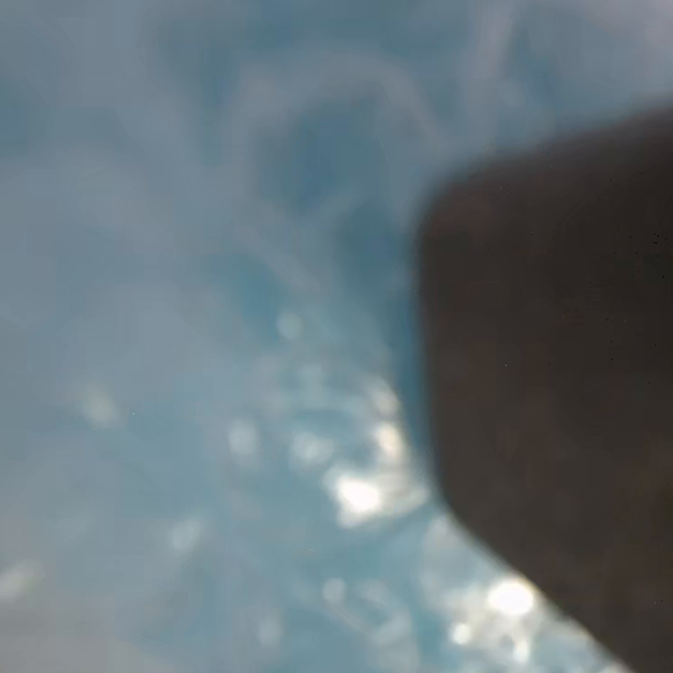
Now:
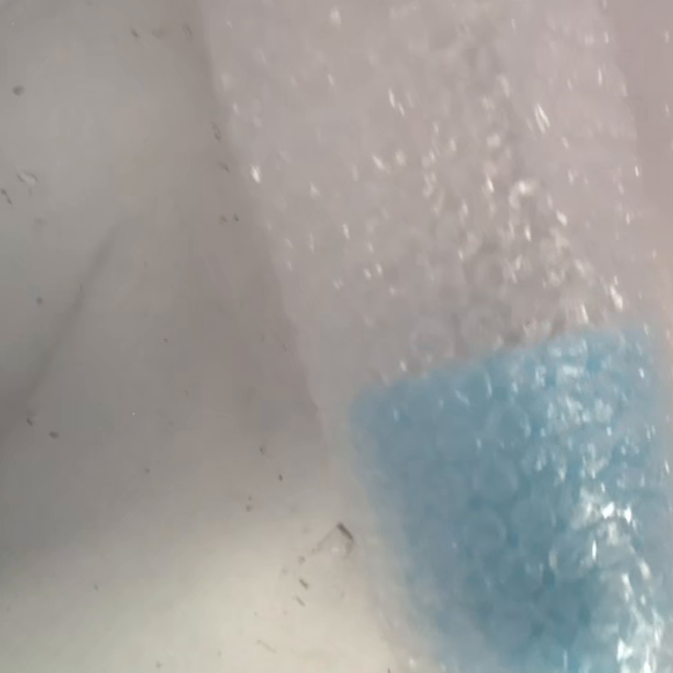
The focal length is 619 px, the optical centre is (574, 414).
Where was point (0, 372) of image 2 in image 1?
out of view
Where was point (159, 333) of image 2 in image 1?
out of view
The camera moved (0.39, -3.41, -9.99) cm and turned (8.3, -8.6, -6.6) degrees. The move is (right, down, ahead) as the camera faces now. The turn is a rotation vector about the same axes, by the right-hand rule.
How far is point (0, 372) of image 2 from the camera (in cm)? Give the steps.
In image 1: out of view, so can't triangulate
Estimated depth ~ 15.8 cm
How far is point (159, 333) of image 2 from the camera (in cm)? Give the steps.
In image 1: out of view, so can't triangulate
Estimated depth ~ 17.3 cm
